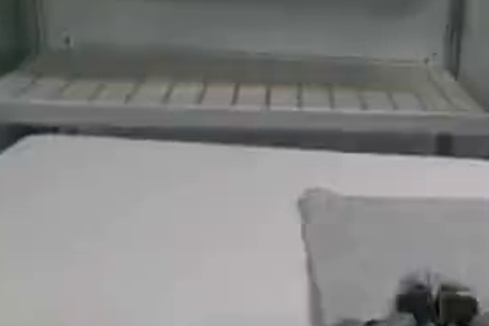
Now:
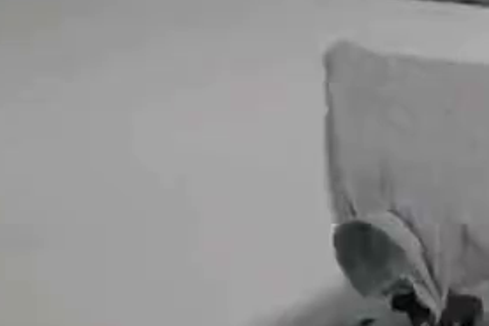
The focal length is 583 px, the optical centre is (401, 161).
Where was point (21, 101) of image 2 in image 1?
[40, 297]
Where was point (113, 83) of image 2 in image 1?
[122, 270]
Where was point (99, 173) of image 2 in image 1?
out of view
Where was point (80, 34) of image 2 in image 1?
[89, 217]
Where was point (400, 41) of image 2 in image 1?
[380, 203]
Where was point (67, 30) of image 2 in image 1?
[78, 213]
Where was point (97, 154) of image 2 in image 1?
out of view
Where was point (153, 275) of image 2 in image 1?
out of view
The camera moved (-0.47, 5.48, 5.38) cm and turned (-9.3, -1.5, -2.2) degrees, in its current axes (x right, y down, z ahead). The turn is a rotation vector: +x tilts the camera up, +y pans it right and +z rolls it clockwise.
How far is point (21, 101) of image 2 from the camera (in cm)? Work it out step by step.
In image 1: (40, 297)
Lens distortion: small
Corrected for the turn = (40, 297) rotated by (9.3, 1.5, 2.2) degrees = (65, 186)
Disparity in y = 186 - 101 = 85 px
Pixels from centre = 186 - 161 = 25 px
Depth = (focal length * move down - pixels from centre * move ahead) / disparity = (583 * 5.48 - 25 * 5.38) / 85 = (3194.84 - 134.5) / 85 = 3060.34 / 85 = 36.0 cm
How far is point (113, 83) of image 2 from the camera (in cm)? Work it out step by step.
In image 1: (122, 270)
Lens distortion: small
Corrected for the turn = (122, 270) rotated by (9.3, 1.5, 2.2) degrees = (143, 163)
Disparity in y = 163 - 83 = 80 px
Pixels from centre = 163 - 161 = 2 px
Depth = (focal length * move down - pixels from centre * move ahead) / disparity = (583 * 5.48 - 2 * 5.38) / 80 = (3194.84 - 10.76) / 80 = 3184.08 / 80 = 39.8 cm
